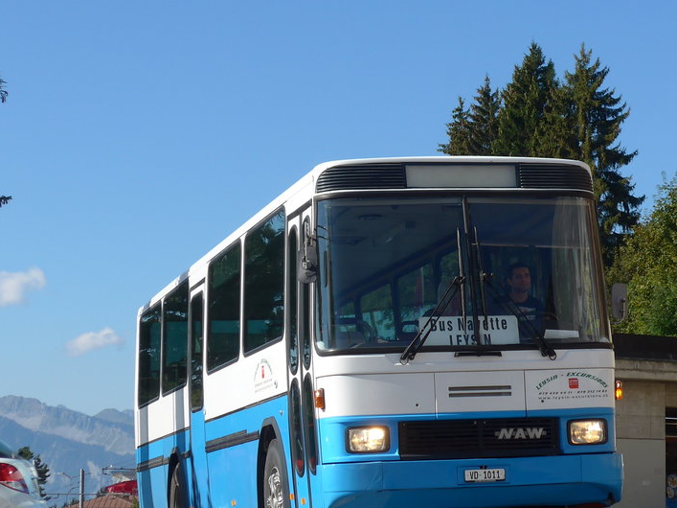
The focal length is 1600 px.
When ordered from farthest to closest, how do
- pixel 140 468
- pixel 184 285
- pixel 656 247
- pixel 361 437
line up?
1. pixel 656 247
2. pixel 140 468
3. pixel 184 285
4. pixel 361 437

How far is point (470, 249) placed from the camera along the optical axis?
42.9 ft

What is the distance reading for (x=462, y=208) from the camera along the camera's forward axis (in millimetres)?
13258

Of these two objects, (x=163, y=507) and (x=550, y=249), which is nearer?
(x=550, y=249)

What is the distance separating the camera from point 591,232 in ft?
44.2

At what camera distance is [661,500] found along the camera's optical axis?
25462mm

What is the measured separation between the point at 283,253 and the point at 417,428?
2.38 m

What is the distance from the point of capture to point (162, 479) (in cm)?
2137

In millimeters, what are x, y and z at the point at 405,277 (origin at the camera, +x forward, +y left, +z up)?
(12821, -538, -188)

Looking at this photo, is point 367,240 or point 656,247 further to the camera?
point 656,247

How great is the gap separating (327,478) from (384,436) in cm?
56

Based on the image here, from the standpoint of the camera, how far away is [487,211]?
43.4 feet

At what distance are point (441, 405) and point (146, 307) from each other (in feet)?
37.3

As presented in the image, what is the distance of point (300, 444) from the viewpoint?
13.5 m

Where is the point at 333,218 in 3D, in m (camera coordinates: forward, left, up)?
(13.12, 0.04, 0.29)

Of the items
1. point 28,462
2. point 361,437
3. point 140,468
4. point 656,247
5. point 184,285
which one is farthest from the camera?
point 656,247

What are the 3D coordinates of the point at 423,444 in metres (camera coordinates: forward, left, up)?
(12.79, -0.68, -1.52)

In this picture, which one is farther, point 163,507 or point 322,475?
point 163,507

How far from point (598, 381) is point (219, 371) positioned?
5.25 m

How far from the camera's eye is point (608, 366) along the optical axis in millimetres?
13204

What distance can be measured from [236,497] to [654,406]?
36.8ft

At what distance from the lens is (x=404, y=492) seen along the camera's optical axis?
12.7 metres

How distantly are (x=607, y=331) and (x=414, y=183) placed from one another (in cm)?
203
